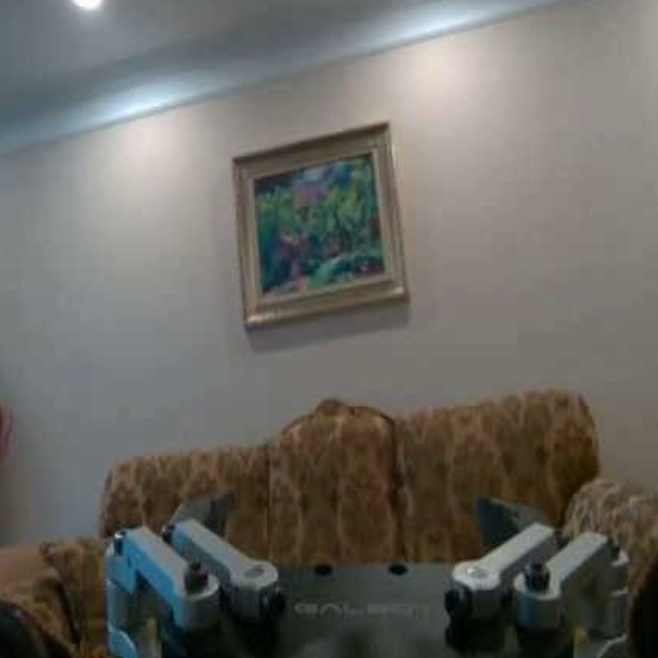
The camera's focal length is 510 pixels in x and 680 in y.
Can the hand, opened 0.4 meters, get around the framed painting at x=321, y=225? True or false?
false
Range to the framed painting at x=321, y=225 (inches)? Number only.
97.3
